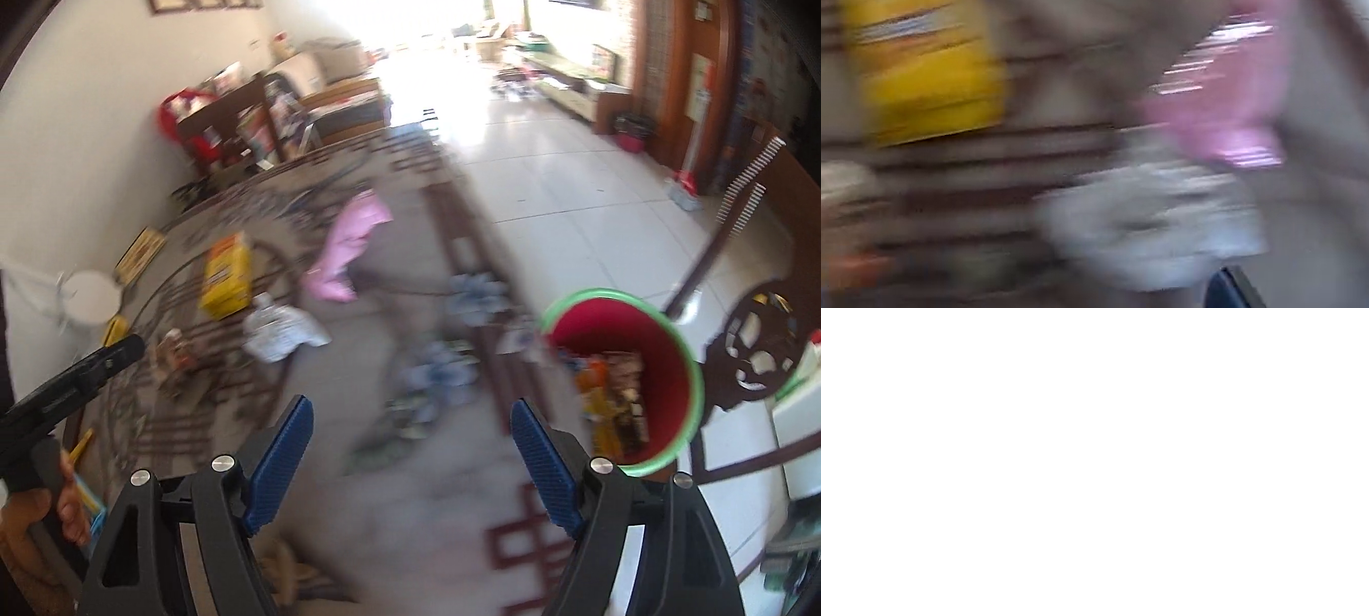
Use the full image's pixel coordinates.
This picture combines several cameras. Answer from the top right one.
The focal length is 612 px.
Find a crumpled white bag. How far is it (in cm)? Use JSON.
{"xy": [1147, 228], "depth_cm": 24.8}
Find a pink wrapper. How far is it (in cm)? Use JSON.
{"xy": [1229, 69], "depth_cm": 31.8}
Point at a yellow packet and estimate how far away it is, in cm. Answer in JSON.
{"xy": [914, 30], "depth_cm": 30.3}
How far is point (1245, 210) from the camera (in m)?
0.31
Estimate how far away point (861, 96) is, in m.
0.32
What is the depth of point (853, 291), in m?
0.26
